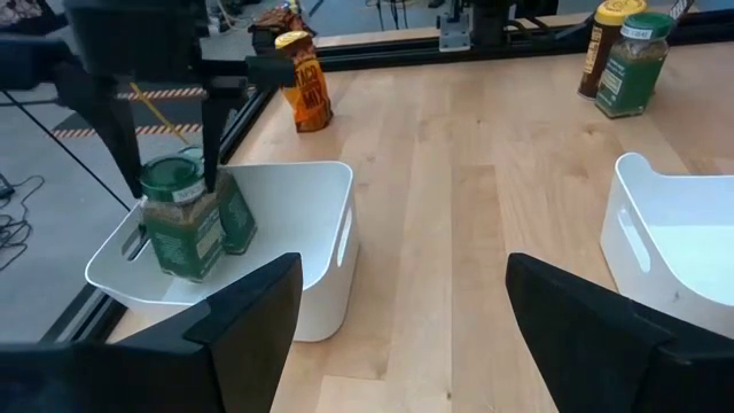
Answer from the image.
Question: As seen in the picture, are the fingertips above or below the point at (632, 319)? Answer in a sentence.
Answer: The fingertips appear above the point at (632, 319) in the picture.

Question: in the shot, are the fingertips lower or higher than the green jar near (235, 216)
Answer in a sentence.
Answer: In the shot, the fingertips appear lower than the green jar near (235, 216).

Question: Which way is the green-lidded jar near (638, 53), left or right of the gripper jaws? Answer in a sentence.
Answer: Relative to the end effector, the green-lidded jar near (638, 53) falls on the right.

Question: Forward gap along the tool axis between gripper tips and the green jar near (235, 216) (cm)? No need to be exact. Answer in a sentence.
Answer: The remaining forward travel before the fingers are even with the green jar near (235, 216) is 23cm.

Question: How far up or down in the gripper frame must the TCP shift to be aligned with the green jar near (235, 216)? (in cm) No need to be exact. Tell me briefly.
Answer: Move the gripper 7cm down.

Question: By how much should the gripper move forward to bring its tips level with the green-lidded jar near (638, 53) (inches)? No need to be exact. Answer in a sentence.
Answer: Measured along the approach axis, the fingertips are short of the green-lidded jar near (638, 53) by 13in.

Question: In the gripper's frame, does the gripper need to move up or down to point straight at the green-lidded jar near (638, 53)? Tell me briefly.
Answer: It's up.

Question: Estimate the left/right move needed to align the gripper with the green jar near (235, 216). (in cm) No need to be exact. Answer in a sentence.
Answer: Laterally, the green jar near (235, 216) lies away from the gripper tips by 14cm left.

